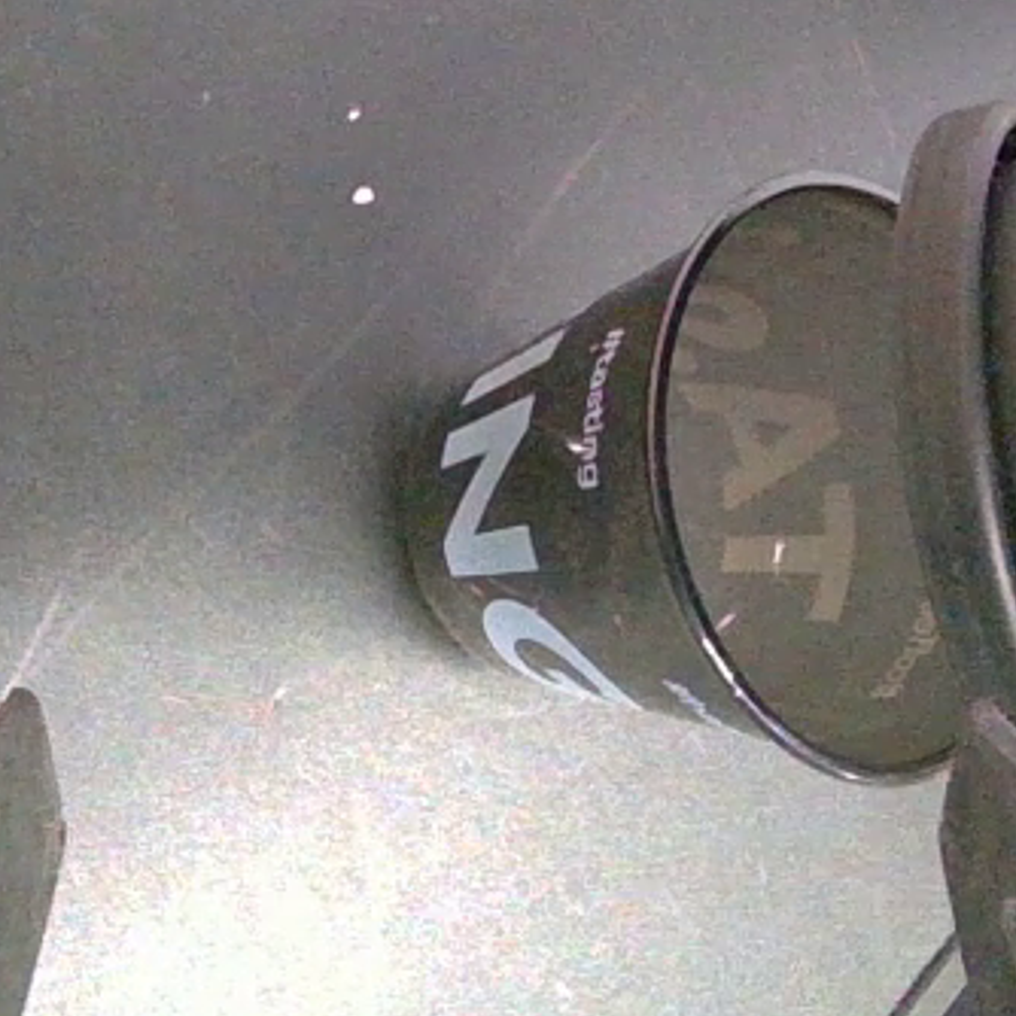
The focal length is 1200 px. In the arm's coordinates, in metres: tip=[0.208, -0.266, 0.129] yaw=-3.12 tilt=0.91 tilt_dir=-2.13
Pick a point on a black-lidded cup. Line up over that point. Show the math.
Black-lidded cup: at (658, 500)
Spot straight below the gripper: (74, 733)
Offset right in the picture ≈ 0.045 m
Offset up in the picture ≈ 0.031 m
Picture right, in the arm's axes = (cos(yaw), sin(yaw)) = (cos(-3.12), sin(-3.12)) = (-1.000, -0.022)
Picture up, in the arm's axes = (-sin(yaw), cos(yaw)) = (0.022, -1.000)
Move = offset right × picture right + offset up × picture up = 0.045 × (-1.000, -0.022) + 0.031 × (0.022, -1.000) = (-0.044, -0.032) m
Goal = tip + move = (0.208, -0.266) + (-0.044, -0.032) = (0.164, -0.298) m
Length of the move = √((-0.044)² + (-0.032)²) = 0.054 m
Lined up already (within 0.02 m)? 0.054 ≥ 0.02, so no
